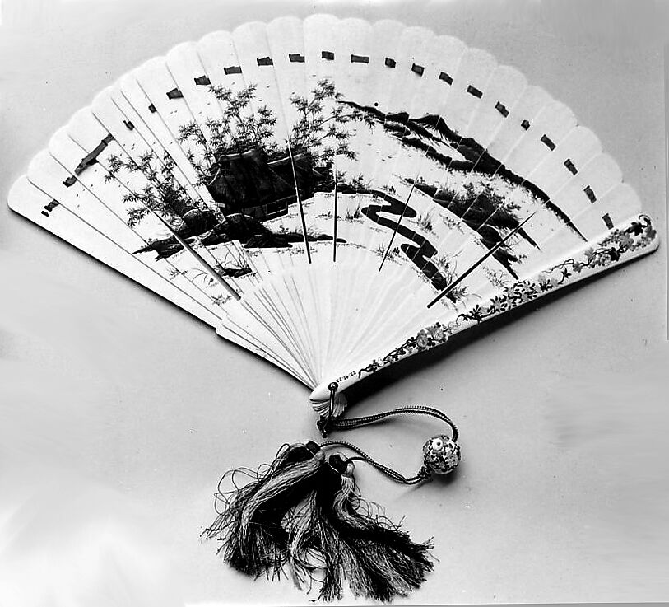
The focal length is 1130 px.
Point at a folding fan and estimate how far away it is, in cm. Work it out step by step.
Position in the image: (335, 193)
Edges: (24, 178), (651, 222)
Span in the image = sqrt((651 - 24)^2 + (222 - 178)^2) = 629 px
True span ≈ 45.4 cm
Depth = focal length * true span / span in the image = 1130 * 45.4 / 629 = 81.6 cm
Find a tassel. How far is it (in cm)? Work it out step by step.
Position in the image: (328, 518)
Edges: (207, 538), (457, 464)
Span in the image = sqrt((457 - 207)^2 + (538 - 464)^2) = 261 px
True span ≈ 18.2 cm
Depth = focal length * true span / span in the image = 1130 * 18.2 / 261 = 78.8 cm
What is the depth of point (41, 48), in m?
0.835
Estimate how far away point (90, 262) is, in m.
0.825
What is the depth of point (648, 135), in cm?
83.6
